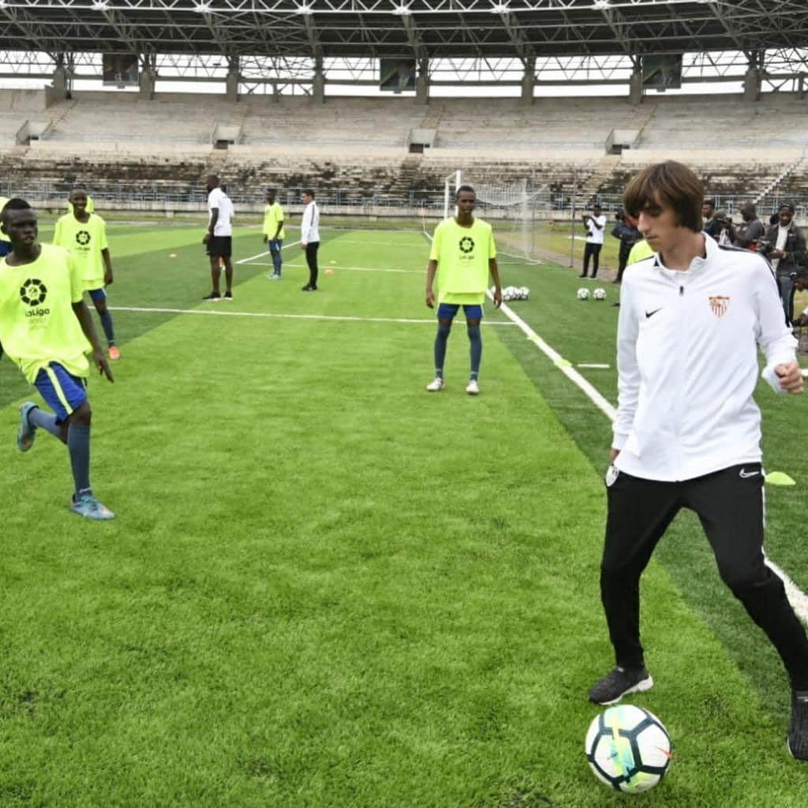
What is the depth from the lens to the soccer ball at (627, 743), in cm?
299.4
